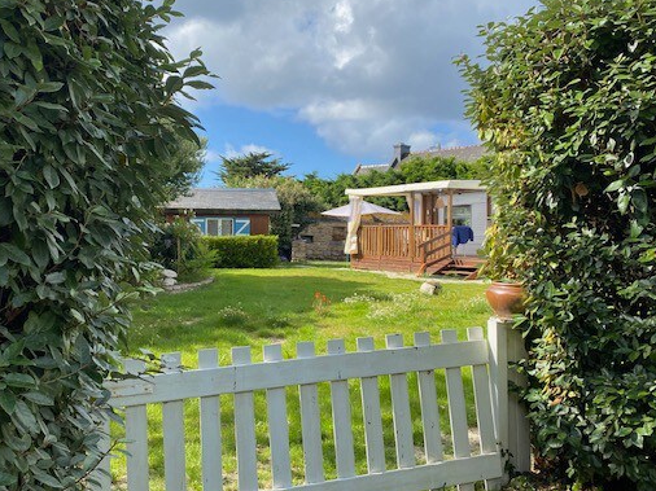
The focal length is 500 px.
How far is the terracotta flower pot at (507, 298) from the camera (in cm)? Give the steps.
Edges: (485, 295), (525, 295)
True span ~ 22.3 cm
Apparent span = 525 - 485 = 40 px
Depth = focal length * true span / apparent span = 500 * 22.3 / 40 = 278.8 cm
